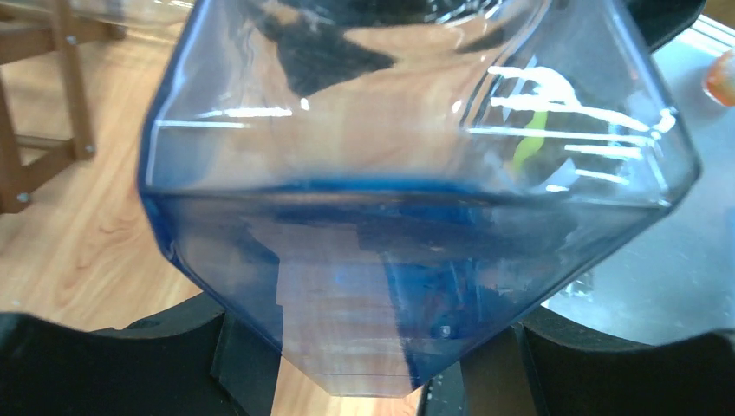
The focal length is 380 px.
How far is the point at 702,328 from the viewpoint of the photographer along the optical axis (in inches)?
20.09

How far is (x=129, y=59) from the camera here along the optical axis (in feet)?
1.420

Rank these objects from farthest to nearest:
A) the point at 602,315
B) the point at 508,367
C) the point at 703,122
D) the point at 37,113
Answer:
1. the point at 703,122
2. the point at 602,315
3. the point at 37,113
4. the point at 508,367

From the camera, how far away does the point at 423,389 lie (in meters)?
0.413

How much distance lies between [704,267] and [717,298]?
4.5 centimetres

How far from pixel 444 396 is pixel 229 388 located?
0.386 meters

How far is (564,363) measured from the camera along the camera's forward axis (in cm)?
5.7

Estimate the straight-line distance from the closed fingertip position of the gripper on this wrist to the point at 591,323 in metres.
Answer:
0.448

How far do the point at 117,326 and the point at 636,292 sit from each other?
62.5cm

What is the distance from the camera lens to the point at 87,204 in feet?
1.256

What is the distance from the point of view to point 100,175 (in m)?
0.393

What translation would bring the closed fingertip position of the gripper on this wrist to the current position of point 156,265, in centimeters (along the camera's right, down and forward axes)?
(-22.4, 3.7, 23.4)

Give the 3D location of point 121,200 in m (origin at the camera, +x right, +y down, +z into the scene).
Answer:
(-0.267, -0.012, 0.392)

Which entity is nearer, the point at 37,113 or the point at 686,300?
the point at 37,113

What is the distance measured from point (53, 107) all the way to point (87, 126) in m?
0.063

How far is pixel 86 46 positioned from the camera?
0.425 meters

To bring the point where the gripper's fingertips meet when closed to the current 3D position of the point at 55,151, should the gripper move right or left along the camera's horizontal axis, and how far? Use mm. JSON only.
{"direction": "left", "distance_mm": 306}

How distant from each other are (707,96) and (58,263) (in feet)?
3.190

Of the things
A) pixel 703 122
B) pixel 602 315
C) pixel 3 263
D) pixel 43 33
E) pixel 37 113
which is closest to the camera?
pixel 43 33

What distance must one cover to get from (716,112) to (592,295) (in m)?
0.444

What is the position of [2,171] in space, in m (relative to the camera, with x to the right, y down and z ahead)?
(-0.283, -0.031, 0.282)

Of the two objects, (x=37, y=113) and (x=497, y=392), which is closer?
(x=497, y=392)

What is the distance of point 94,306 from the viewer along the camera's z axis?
361 millimetres

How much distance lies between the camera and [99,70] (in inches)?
16.57

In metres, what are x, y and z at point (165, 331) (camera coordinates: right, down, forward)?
(-0.038, 0.022, 0.067)

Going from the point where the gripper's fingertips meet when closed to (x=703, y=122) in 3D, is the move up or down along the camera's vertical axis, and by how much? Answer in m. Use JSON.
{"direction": "up", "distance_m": 0.170}

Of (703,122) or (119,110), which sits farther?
(703,122)
